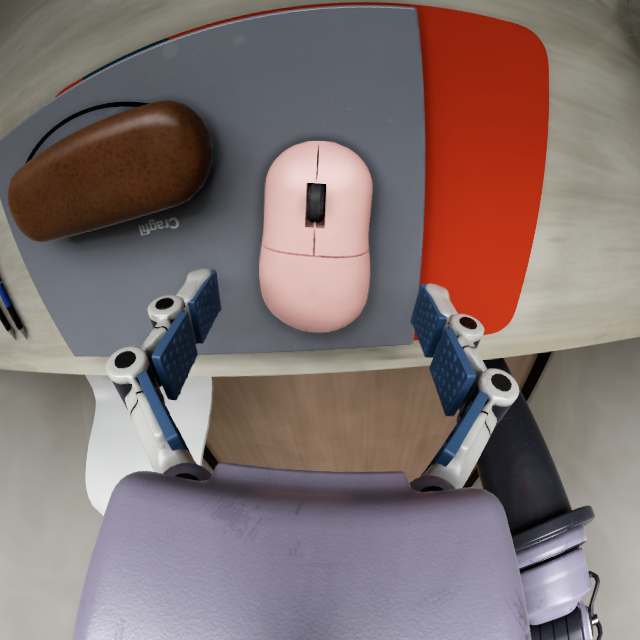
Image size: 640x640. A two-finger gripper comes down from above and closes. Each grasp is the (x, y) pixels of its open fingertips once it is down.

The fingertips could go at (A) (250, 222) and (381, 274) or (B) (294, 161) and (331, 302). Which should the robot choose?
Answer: A

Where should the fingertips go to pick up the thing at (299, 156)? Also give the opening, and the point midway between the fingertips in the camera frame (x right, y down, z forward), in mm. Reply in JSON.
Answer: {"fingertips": [[245, 239], [386, 240]], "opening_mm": 80, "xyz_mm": [-2, -45, 169]}

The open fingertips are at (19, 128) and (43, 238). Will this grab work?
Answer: No

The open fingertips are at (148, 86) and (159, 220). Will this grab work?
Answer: Yes

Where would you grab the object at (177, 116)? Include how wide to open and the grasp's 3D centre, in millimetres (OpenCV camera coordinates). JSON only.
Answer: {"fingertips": [[90, 97], [118, 232]], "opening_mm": 90, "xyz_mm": [-130, -92, 137]}

